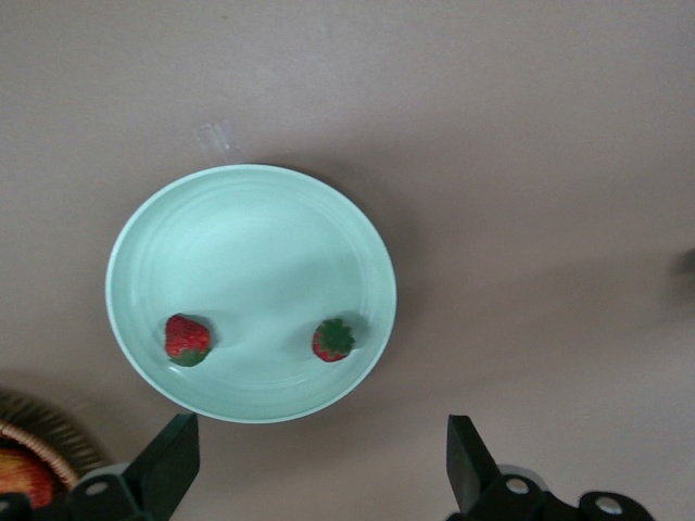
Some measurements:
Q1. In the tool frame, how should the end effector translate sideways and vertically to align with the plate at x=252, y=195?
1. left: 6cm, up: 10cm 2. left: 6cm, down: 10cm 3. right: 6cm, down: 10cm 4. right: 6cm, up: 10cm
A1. 1

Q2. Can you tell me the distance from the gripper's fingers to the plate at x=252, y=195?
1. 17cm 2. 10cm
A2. 1

